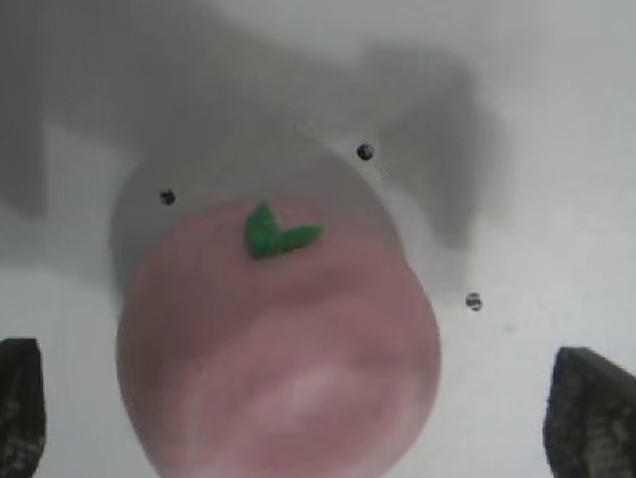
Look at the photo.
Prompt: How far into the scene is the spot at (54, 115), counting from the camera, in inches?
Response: about 6.4 inches

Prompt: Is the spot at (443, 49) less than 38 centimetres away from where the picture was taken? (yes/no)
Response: yes

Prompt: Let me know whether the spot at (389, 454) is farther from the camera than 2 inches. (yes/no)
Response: yes

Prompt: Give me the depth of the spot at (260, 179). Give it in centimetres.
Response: about 16.7 centimetres

